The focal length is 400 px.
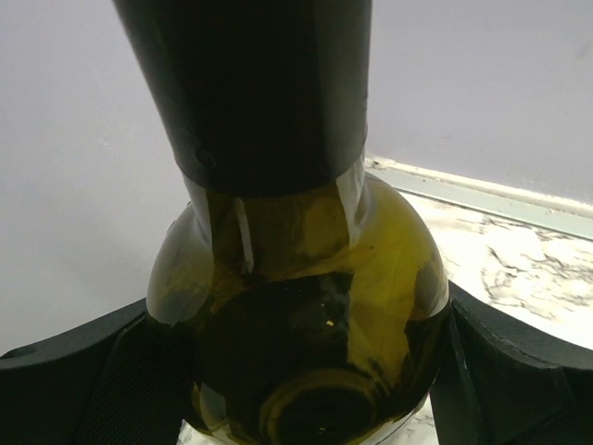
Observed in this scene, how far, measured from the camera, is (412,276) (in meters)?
0.088

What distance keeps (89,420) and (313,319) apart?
0.142 ft

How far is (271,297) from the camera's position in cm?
7.7

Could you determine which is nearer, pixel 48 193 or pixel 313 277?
pixel 313 277

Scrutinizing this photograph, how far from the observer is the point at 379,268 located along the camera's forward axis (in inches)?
3.25

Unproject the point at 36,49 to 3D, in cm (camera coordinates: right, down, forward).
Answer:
(-10.5, -7.0, 17.1)

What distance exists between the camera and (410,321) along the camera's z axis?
0.279ft

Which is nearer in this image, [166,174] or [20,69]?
[20,69]

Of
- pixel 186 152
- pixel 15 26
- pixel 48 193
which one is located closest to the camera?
pixel 186 152

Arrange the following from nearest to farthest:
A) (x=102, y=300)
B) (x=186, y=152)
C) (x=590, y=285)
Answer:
1. (x=186, y=152)
2. (x=102, y=300)
3. (x=590, y=285)

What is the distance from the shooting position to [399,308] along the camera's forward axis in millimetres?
84

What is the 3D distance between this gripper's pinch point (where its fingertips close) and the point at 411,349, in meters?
0.067

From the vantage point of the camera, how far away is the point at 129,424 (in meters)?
0.087

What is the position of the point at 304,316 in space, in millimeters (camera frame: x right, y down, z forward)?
(2, 18, 76)

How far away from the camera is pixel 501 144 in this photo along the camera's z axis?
30.6 centimetres

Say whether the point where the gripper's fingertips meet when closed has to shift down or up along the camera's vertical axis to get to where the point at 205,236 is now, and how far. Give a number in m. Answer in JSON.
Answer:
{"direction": "up", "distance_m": 0.018}

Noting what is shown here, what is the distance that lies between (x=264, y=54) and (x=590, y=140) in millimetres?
308

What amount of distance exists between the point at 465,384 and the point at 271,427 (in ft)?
0.151

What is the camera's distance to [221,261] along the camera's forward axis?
7.8 cm

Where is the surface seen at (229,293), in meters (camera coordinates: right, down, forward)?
(-0.013, 0.014, 0.078)

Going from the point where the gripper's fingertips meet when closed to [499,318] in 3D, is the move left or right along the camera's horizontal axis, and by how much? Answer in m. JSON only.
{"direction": "right", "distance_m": 0.043}

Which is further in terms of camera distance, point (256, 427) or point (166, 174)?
point (166, 174)

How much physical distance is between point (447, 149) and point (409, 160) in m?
0.040

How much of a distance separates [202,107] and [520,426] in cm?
7.2

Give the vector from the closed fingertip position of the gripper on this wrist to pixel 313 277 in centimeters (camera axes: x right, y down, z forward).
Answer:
(-0.2, -1.0, -7.2)

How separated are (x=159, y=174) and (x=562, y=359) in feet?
0.752

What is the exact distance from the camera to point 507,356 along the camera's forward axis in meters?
0.069
